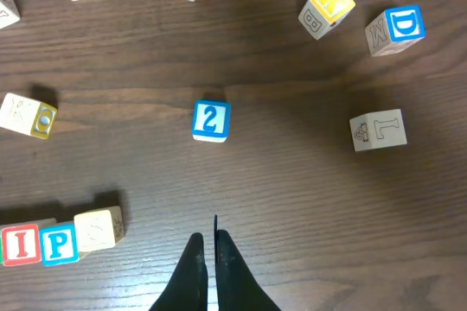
**Question:** Toward the yellow-faced cube near (26, 115) in the image: is the blue-edged cube near (59, 240) moved up or down?
**Answer:** up

**Question:** Which way sideways should the blue-edged cube near (59, 240) move so that it sits halfway across the photo horizontally?
**Answer:** right

**Question:** In this gripper camera view, is the blue-edged cube near (59, 240) too wide to fit between fingers that open to 1.2 centimeters? Write 1 for yes and 0 for no.
**Answer:** 1

